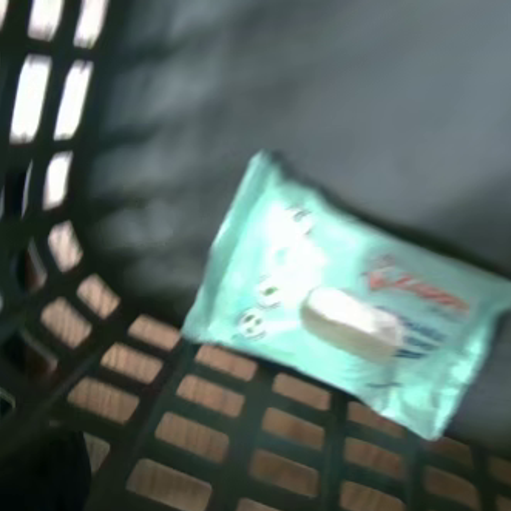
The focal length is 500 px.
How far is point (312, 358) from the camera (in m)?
0.210
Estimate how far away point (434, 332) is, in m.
0.210
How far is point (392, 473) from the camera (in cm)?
20.6
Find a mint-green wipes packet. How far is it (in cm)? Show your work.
Location: (352, 311)
Edge pixels: (214, 239), (475, 374)
Size in pixels = √((475 − 214)² + (374 − 239)²) = 294 px
Real size ≈ 12.7 cm
Distance = focal length × real size / size in pixels = 500 × 12.7 / 294 = 21.6 cm
